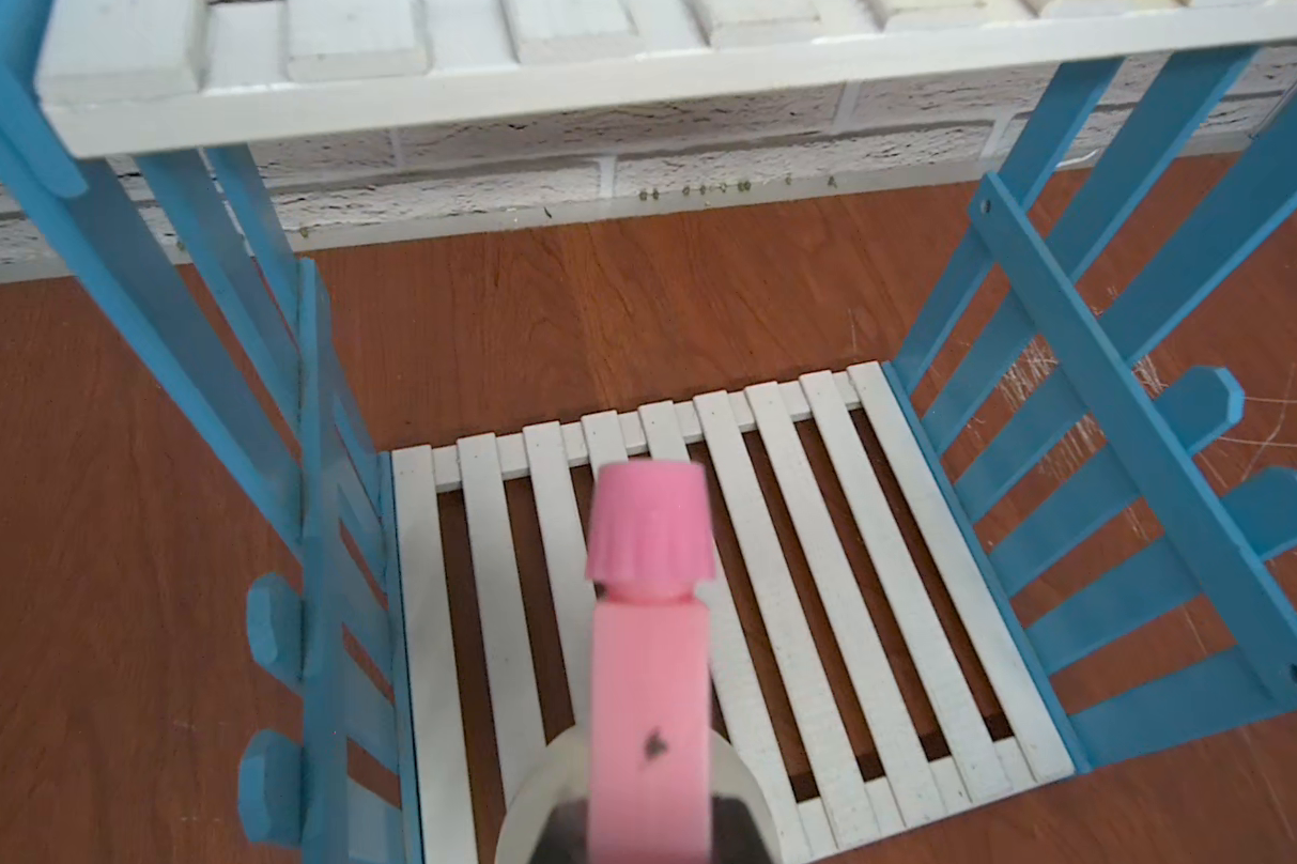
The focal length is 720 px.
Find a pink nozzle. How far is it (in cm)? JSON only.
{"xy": [651, 510], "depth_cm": 8.5}
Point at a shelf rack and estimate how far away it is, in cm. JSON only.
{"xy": [74, 56], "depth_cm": 9.6}
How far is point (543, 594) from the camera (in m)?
0.34
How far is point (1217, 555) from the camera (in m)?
0.23
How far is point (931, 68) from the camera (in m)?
0.13
